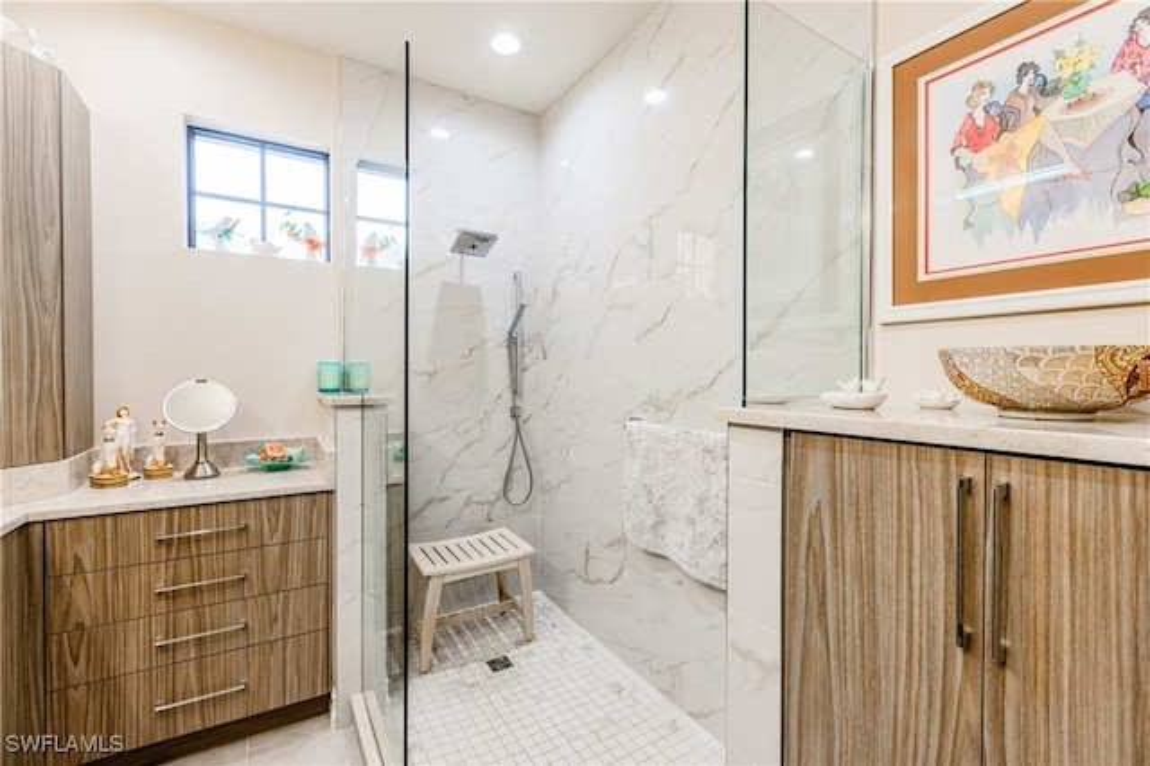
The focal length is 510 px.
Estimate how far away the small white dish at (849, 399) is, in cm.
108.4
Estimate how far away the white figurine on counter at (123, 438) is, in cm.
193.8
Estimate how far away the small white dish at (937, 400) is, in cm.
107.5
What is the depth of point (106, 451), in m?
1.869
